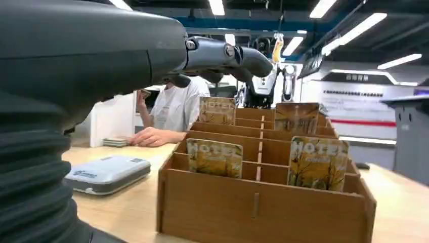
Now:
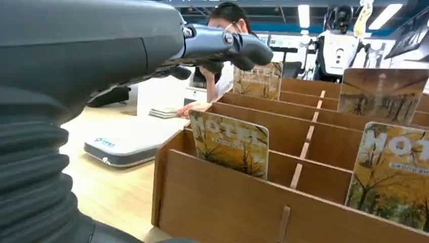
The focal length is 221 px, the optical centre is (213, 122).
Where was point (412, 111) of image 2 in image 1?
[314, 126]
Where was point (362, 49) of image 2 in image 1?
[280, 73]
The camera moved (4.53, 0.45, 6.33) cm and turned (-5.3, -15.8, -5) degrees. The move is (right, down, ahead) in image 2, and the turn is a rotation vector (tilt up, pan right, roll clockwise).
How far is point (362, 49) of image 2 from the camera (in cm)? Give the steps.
Match in image 1: (280, 73)
Lens distortion: small
Corrected for the turn = (280, 73) rotated by (5.3, 15.8, 5) degrees = (364, 52)
Disparity in y = 52 − 49 = 3 px, too small to triangulate
Estimated depth ≈ 141.8 cm
